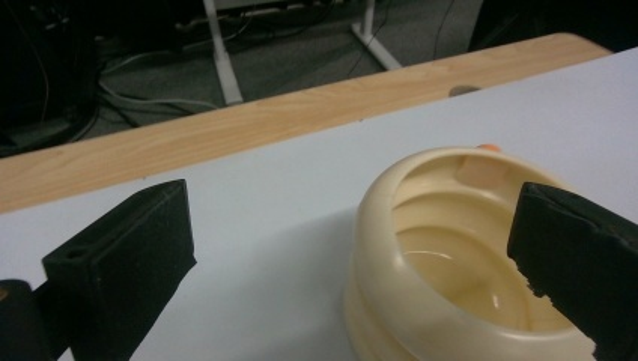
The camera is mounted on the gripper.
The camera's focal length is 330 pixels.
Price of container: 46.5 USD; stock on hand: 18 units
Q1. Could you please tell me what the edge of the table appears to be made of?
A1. Wood, or a wood-look material.

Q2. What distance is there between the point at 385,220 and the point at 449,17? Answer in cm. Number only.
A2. 220.6

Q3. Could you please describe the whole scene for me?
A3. A glossy, rounded container with an open top stands on a white surface, between the two dark jaws of a gripper. Behind it runs the light brown edge of a table. Beyond that, the floor is dim, with pale metal legs and some loose cables.

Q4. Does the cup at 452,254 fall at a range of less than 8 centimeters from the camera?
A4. No

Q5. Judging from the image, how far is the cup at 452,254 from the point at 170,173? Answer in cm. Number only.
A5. 22.5

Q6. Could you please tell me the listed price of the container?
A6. 46.5 USD

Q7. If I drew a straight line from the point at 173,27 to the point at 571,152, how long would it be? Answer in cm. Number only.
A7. 156.4

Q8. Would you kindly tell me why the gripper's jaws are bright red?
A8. They aren't red; they're black.

